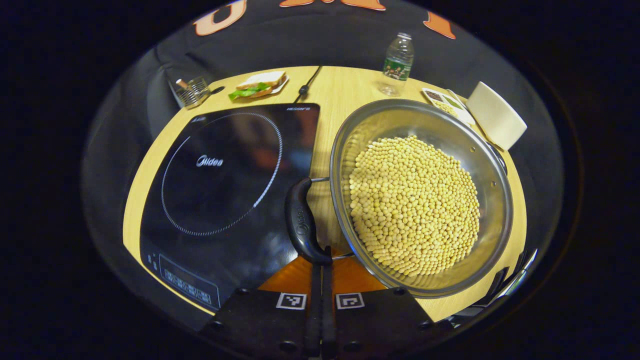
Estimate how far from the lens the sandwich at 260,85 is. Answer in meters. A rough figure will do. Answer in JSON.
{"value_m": 0.26}
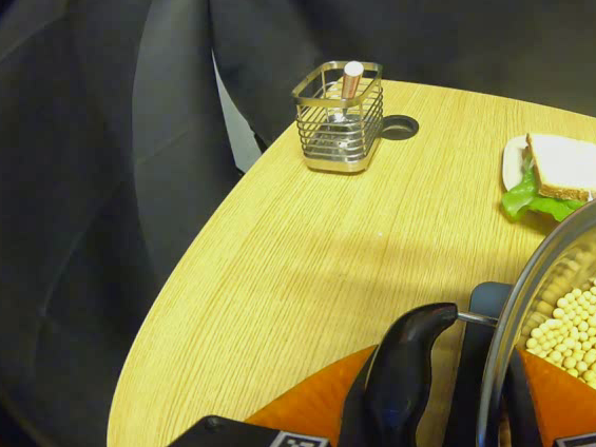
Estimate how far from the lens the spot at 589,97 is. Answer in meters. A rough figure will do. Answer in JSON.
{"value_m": 0.36}
